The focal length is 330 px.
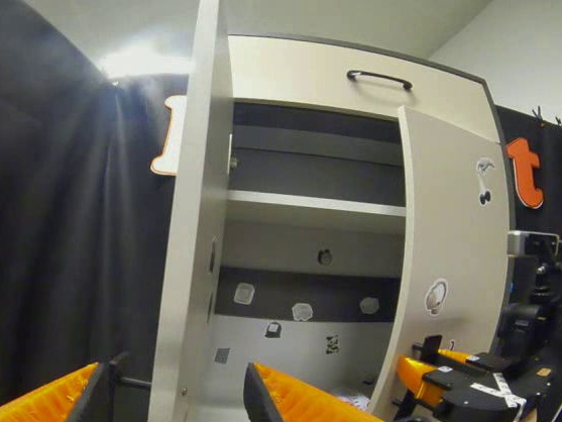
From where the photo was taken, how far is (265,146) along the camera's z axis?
0.735 meters

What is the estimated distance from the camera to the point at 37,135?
1.803 ft

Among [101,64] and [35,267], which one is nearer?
[35,267]

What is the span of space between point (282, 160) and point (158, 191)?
0.361 metres

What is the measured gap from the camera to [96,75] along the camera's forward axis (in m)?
0.794

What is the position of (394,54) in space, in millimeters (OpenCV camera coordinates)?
(229, -312, 501)

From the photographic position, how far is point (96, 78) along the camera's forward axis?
2.607 ft

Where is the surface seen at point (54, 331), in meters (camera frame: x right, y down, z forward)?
(-0.528, 0.344, 0.591)

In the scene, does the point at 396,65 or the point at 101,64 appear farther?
the point at 101,64

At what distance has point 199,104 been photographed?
0.177 metres

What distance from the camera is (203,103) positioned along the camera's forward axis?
6.98 inches

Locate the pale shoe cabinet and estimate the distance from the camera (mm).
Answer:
(321, 71), 471 mm

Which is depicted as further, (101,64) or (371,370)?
(101,64)

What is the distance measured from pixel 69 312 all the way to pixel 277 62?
0.793 m

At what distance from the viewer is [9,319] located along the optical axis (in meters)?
0.448

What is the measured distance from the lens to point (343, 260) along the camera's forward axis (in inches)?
30.28

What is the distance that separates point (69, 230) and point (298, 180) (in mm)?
602

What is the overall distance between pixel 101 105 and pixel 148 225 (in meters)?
0.464
